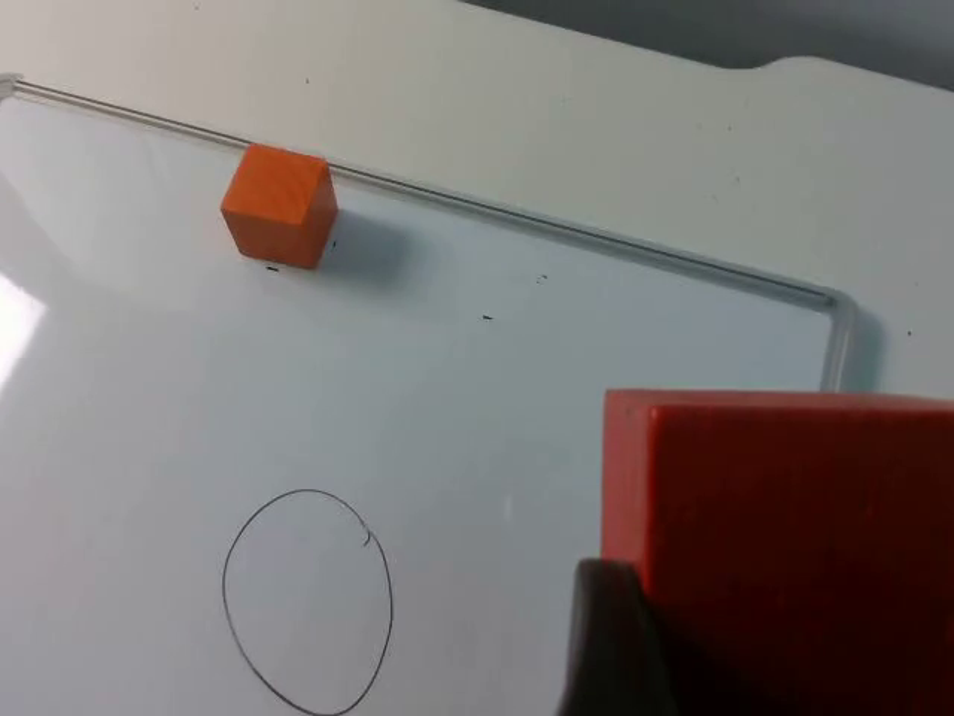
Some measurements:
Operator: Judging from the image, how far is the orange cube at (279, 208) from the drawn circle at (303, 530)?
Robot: 18.6 cm.
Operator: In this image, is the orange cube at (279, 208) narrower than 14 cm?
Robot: Yes.
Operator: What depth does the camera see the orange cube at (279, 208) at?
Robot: 52.9 cm.
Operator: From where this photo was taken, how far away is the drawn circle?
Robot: 50.6 cm.
